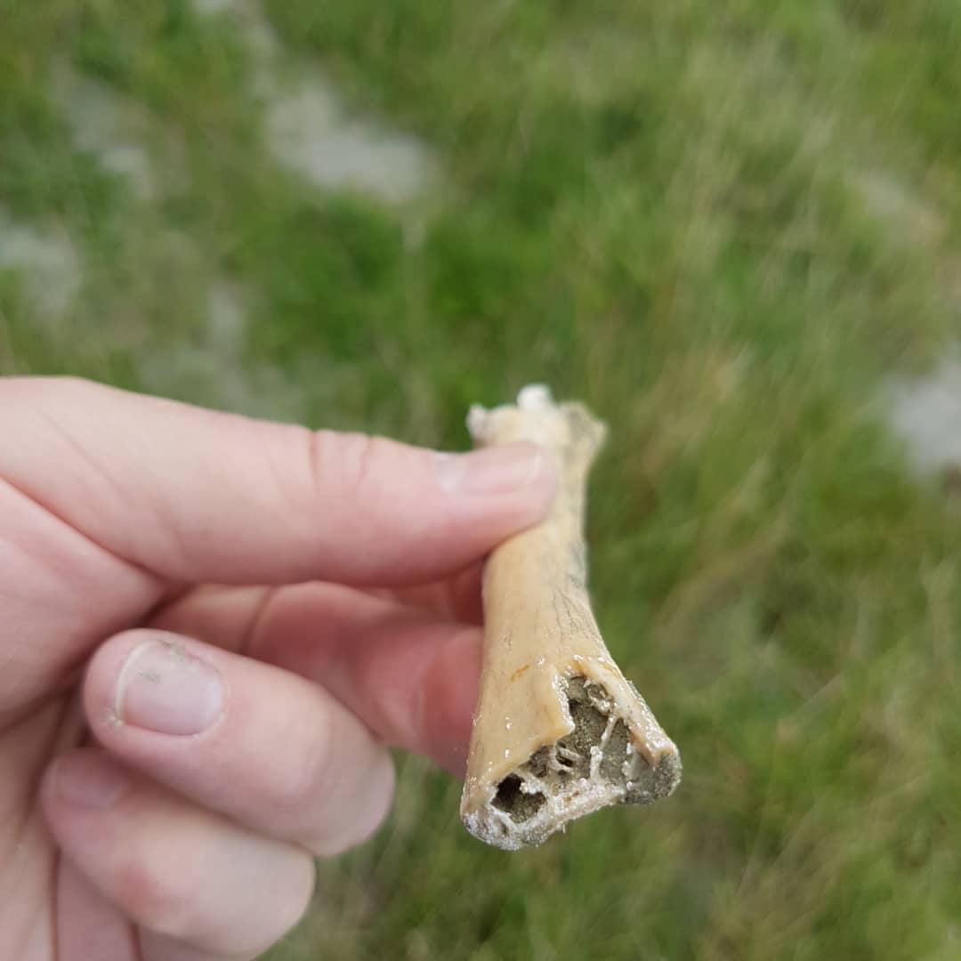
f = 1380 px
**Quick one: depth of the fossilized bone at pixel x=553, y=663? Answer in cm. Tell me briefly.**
Estimated at 19 centimetres.

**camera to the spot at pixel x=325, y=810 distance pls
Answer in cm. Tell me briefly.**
25 centimetres, roughly.

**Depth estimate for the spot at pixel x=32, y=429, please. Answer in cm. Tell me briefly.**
Around 22 centimetres.

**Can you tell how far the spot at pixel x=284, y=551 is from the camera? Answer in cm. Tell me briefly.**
Approximately 24 centimetres.

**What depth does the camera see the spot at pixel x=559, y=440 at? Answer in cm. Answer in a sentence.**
The spot at pixel x=559, y=440 sits about 26 centimetres away.

